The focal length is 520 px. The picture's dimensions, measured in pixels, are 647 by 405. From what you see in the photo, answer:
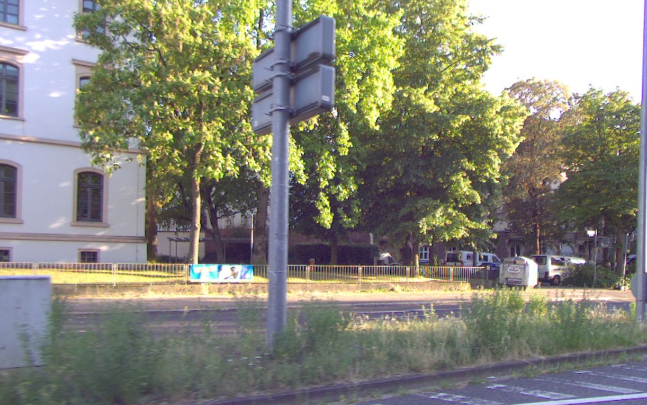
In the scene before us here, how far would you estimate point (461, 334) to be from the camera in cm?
701

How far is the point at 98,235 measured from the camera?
76.9 ft

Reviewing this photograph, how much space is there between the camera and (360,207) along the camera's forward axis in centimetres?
2724

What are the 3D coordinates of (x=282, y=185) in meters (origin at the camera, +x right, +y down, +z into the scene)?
(-0.51, -0.20, 6.54)

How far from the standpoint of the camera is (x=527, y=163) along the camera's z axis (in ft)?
160

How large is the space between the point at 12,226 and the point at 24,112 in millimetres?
4743

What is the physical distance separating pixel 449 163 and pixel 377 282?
272 inches

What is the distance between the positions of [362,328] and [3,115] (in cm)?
2150

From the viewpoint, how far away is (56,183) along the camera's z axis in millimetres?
22880

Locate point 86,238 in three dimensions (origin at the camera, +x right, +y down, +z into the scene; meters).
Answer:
(-10.67, 1.57, 23.23)

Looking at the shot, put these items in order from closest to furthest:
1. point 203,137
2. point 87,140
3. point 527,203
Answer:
point 203,137, point 87,140, point 527,203

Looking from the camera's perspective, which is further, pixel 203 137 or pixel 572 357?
pixel 203 137

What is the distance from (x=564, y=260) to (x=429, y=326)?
2750cm

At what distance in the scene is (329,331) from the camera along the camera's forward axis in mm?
6138

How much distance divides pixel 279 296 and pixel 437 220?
19090 mm

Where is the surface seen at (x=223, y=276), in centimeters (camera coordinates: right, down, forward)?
(-391, 278, 2010)

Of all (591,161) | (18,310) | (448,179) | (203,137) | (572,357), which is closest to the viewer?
(18,310)

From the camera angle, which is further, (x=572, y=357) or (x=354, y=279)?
(x=354, y=279)

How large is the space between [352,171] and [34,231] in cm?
1505

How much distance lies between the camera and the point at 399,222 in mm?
25376

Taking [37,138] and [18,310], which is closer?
[18,310]

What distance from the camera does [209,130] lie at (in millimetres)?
16818

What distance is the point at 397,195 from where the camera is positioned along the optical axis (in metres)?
27.0
